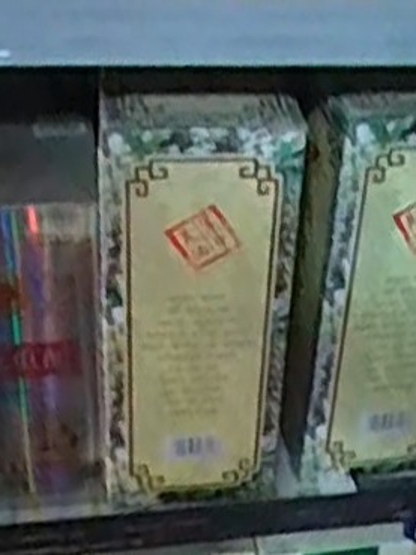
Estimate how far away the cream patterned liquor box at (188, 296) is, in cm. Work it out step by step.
Opposite edges: (201, 94), (201, 493)
Physical size: about 24.7 cm
Size in pixels = 493 - 94 = 399 px
Focal length: about 1030 px
Distance = focal length * physical size / size in pixels = 1030 * 24.7 / 399 = 63.8 cm
